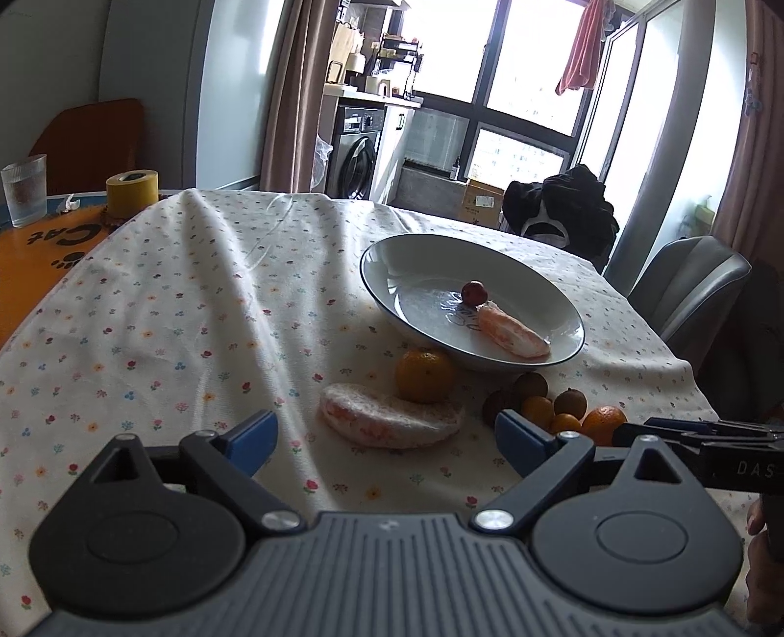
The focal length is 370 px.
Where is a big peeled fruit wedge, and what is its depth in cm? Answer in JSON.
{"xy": [368, 416], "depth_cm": 19.1}
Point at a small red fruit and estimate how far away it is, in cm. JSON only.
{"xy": [475, 295], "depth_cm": 33.0}
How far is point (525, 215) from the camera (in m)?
1.193
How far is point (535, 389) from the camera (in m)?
0.239
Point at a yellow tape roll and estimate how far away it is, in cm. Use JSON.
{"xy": [132, 191], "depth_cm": 36.7}
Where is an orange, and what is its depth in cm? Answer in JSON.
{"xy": [423, 372], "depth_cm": 21.8}
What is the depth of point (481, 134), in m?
2.499
